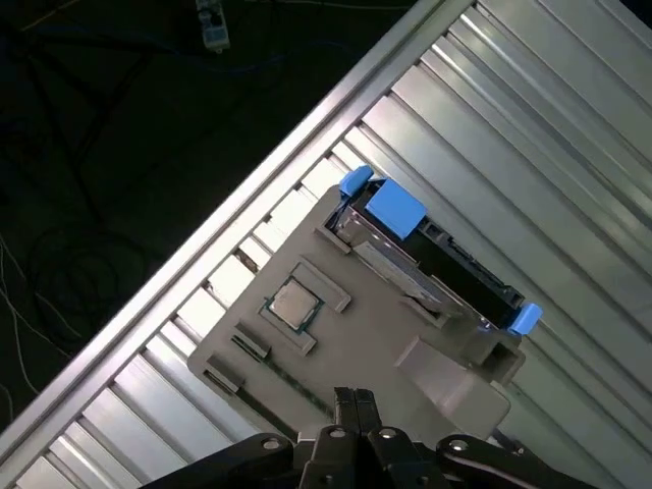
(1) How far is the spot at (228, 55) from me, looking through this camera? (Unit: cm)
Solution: 119.0 centimetres
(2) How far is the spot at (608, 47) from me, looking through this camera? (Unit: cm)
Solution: 37.5 centimetres
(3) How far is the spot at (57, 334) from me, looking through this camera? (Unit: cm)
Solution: 115.9 centimetres
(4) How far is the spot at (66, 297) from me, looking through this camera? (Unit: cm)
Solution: 115.9 centimetres
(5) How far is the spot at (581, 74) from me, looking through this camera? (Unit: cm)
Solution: 37.3 centimetres
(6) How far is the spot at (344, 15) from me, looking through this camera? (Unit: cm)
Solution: 122.1 centimetres
